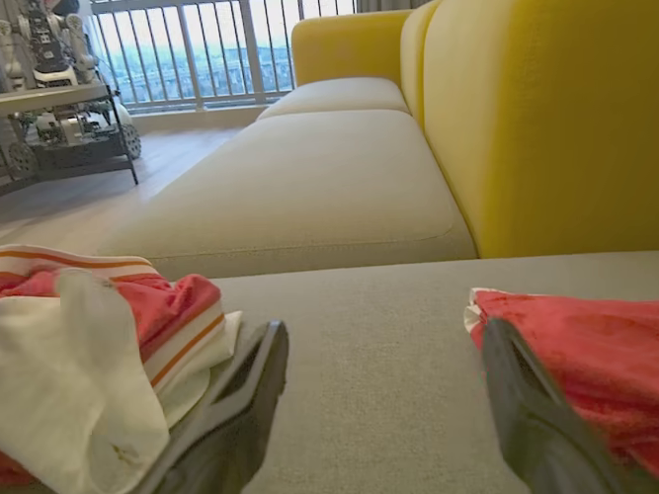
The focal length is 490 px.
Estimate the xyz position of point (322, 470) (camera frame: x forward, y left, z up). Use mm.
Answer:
(242, 4, -115)

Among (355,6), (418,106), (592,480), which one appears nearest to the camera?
(592,480)

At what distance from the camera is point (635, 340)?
24.1 cm

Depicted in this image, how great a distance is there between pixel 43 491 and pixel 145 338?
0.093 meters

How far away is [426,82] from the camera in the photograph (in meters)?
1.427

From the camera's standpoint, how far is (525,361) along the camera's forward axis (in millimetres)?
88

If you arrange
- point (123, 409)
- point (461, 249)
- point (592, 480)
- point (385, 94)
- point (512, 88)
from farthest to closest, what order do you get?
point (385, 94), point (461, 249), point (512, 88), point (123, 409), point (592, 480)

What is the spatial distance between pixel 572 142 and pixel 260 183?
0.514m

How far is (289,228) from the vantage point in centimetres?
69.2

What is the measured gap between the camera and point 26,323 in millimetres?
247

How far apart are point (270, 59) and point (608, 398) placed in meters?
4.111

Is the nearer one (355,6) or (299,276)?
(299,276)

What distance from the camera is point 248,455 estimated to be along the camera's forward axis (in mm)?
83

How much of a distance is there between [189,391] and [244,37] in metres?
4.043

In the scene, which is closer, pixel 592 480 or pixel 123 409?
pixel 592 480

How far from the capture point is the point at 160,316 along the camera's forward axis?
0.948ft

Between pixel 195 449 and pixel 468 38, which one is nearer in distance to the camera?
pixel 195 449

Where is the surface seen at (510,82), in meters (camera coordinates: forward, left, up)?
(0.562, -0.209, 0.189)

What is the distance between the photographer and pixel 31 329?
0.803 ft

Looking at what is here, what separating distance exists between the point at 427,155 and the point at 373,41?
1.943 metres

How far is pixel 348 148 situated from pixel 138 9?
3.579 metres

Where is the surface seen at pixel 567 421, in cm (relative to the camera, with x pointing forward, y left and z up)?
(7.3, -3.8, -2.8)

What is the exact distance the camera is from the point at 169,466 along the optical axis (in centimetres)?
7.1
